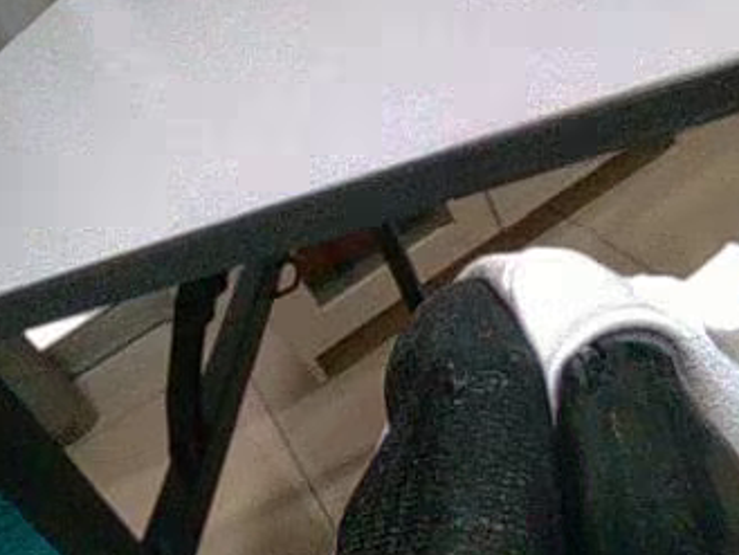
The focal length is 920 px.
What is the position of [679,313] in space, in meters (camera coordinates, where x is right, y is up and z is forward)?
(0.029, -0.003, 0.084)

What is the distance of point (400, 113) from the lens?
0.270m

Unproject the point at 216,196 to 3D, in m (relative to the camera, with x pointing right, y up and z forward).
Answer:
(-0.046, 0.025, 0.283)

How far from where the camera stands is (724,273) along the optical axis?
0.291ft

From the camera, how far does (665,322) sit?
81 millimetres

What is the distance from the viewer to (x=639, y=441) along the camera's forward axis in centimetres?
6.7

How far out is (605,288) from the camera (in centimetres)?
8.3

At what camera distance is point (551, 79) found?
0.797 ft

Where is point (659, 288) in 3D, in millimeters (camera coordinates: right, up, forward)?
(28, -1, 86)

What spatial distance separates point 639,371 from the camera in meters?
0.075

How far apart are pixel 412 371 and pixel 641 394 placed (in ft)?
0.066

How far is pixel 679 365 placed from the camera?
0.267 ft

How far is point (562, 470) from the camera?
69 mm
